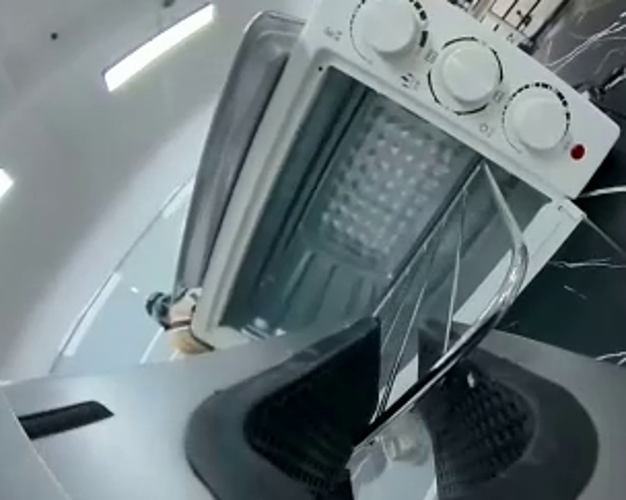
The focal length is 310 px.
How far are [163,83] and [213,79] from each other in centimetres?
67.1

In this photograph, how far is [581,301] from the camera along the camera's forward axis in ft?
0.568

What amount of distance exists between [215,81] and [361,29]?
13.316 ft

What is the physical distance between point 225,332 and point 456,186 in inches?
14.93

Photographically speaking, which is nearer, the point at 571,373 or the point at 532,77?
the point at 571,373

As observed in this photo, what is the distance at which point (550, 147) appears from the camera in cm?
15.8

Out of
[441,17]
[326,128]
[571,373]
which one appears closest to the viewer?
[571,373]

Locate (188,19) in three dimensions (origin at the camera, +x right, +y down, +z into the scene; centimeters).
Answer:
(-120.4, -189.3, 225.9)

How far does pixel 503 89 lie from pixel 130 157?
383.9 centimetres

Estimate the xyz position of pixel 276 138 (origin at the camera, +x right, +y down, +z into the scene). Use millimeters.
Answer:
(-30, -83, 232)

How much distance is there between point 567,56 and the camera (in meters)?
0.289

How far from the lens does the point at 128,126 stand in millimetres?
3041

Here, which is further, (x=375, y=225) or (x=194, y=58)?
(x=194, y=58)

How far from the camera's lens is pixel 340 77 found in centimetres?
22.2

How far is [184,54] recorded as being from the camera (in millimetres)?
2966

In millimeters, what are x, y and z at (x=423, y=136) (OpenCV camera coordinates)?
(161, -166, 420)

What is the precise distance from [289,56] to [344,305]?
1.205 feet

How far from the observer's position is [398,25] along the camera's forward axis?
0.494ft

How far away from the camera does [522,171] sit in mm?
192

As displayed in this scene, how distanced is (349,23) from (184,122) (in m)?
3.937

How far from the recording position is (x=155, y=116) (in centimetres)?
322.3

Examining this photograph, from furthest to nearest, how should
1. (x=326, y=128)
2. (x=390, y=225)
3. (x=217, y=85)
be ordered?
(x=217, y=85) → (x=390, y=225) → (x=326, y=128)

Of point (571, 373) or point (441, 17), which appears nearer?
point (571, 373)
